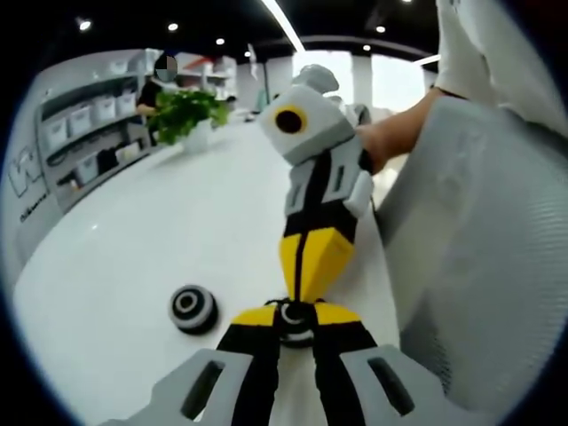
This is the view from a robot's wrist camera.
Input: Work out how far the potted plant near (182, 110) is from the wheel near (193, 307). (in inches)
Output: Close to 27.8 in.
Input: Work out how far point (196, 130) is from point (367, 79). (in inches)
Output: Close to 203.0 in.
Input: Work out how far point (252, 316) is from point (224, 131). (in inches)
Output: Close to 53.6 in.
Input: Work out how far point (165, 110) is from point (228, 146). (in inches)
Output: Close to 12.1 in.
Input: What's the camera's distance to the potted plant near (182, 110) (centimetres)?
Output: It's roughly 53.5 cm from the lens.
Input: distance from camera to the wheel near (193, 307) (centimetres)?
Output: The camera is 11.9 cm from the wheel near (193, 307).
